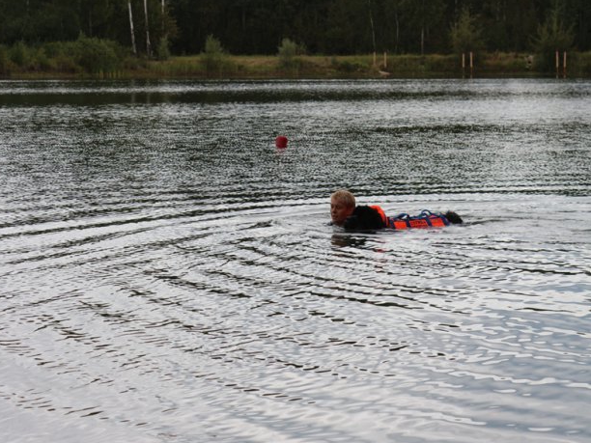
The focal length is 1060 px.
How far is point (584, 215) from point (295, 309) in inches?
301

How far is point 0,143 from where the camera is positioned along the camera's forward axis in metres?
34.8

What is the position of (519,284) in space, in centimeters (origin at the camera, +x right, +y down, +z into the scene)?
(268, 75, 1260)

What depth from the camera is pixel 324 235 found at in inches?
649

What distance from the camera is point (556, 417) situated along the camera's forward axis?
8.26 metres

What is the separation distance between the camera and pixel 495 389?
8916mm

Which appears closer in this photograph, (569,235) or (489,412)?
(489,412)

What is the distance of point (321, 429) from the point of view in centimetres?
822

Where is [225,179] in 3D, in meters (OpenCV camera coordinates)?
(-1.59, -0.94, 24.08)

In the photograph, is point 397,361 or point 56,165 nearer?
point 397,361

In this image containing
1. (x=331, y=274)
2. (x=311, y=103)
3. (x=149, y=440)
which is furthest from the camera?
(x=311, y=103)

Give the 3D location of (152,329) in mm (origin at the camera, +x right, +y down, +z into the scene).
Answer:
(-1482, 1118, 10986)

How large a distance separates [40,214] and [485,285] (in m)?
9.35

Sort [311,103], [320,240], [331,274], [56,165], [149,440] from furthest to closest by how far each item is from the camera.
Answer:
[311,103] → [56,165] → [320,240] → [331,274] → [149,440]

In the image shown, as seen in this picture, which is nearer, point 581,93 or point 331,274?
point 331,274

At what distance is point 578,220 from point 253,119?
30.3 meters

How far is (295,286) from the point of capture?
12.9 meters

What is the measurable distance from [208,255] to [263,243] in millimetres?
1134

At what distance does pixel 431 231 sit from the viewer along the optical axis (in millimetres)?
16547

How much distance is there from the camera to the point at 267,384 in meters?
9.18

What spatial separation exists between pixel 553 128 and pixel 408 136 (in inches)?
233

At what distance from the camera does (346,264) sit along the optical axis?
1411cm

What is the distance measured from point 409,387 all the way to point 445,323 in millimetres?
2038
